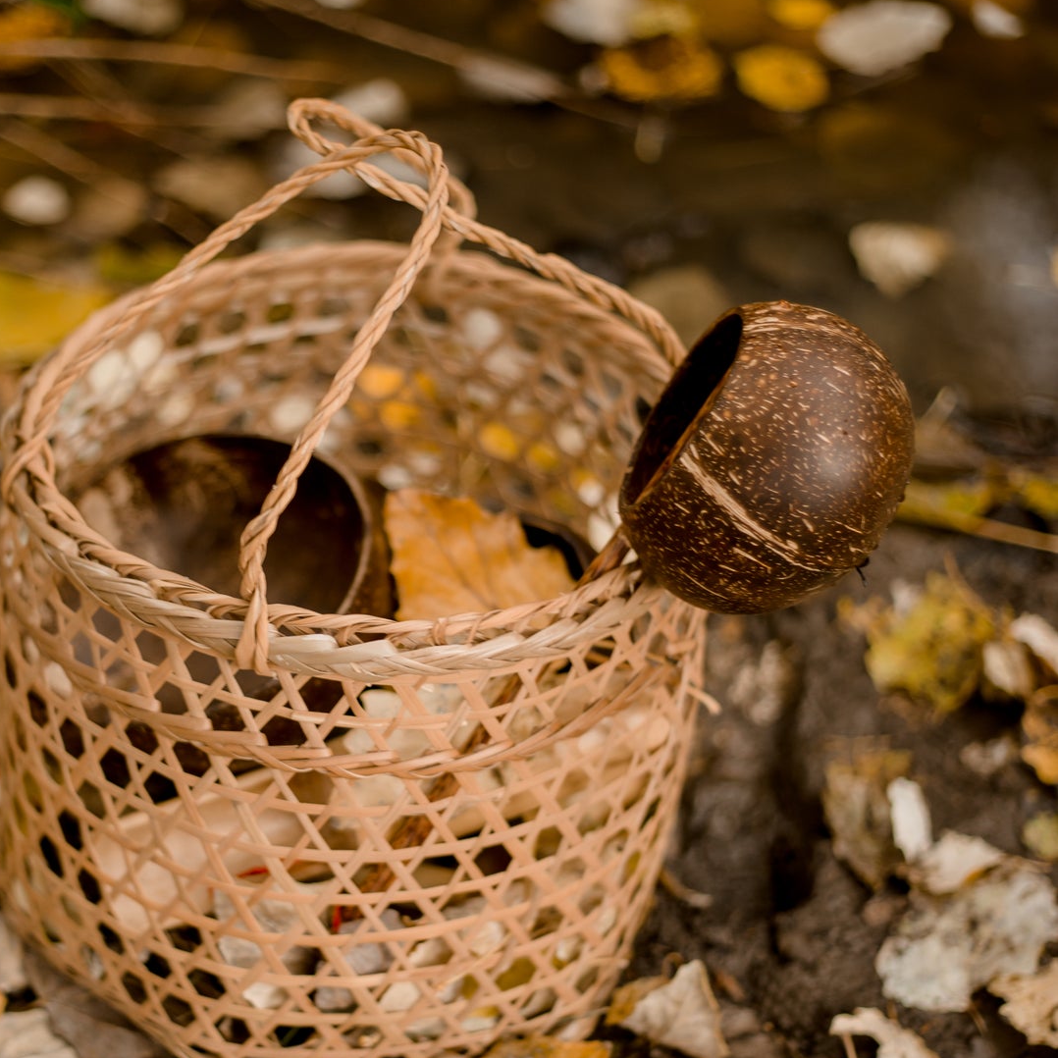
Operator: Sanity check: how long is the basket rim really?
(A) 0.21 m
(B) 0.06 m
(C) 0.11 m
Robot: A
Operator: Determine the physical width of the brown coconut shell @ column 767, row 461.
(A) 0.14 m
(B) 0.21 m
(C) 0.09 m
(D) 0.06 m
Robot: C
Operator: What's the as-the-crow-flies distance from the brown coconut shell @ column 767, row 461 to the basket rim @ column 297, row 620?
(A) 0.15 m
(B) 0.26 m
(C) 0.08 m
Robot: A
